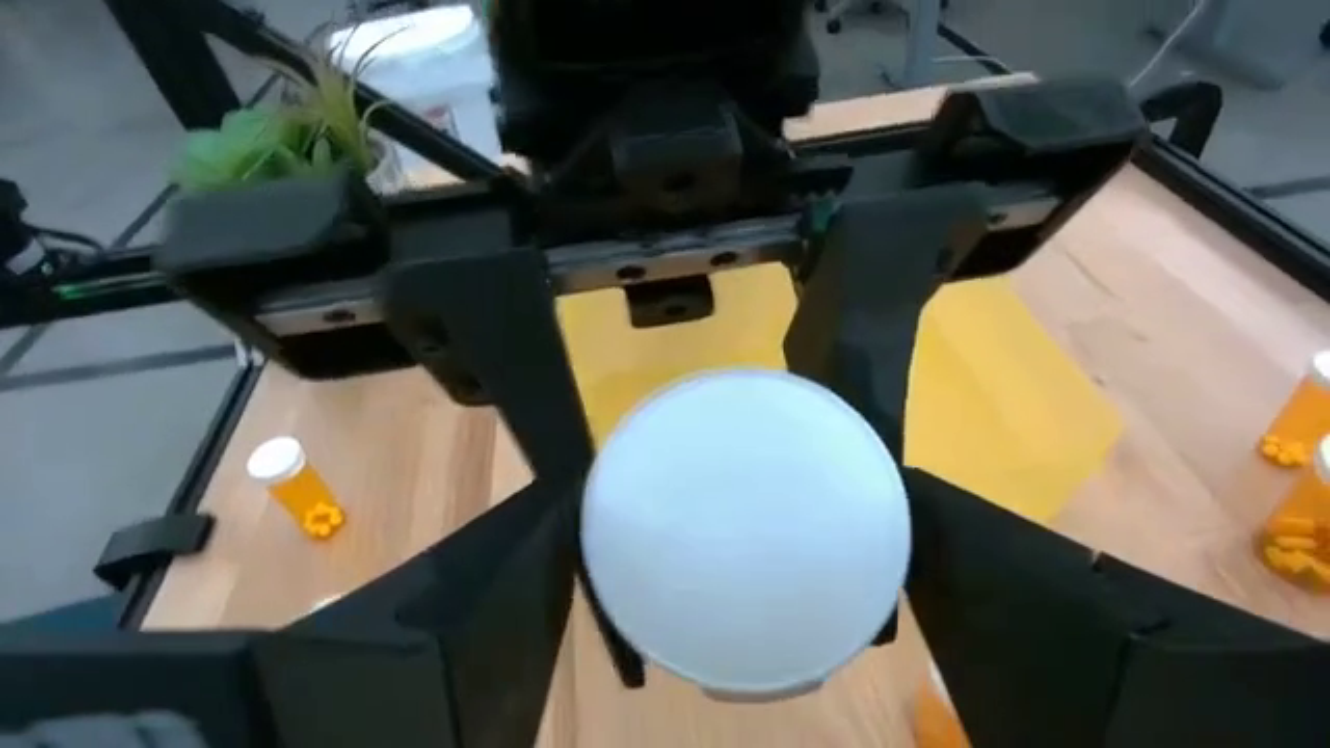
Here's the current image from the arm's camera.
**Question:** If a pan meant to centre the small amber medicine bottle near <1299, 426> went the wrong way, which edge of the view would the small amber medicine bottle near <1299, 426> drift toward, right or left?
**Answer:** right

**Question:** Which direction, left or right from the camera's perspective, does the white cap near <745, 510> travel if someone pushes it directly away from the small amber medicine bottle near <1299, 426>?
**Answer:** left

